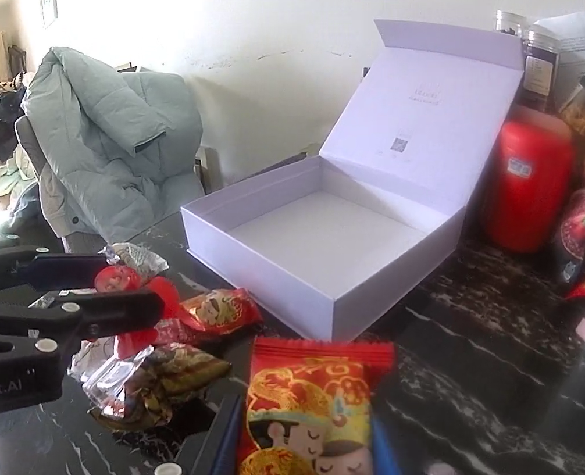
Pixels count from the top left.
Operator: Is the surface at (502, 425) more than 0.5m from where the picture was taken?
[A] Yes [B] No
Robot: [B]
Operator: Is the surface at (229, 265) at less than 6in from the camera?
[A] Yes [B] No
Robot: [B]
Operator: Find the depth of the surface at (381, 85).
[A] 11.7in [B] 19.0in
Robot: [B]
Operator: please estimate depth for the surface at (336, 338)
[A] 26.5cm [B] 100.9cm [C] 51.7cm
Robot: [A]
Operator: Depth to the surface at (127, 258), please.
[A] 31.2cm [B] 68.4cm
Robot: [A]
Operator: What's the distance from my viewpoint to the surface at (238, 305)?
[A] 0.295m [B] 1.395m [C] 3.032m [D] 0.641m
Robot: [A]
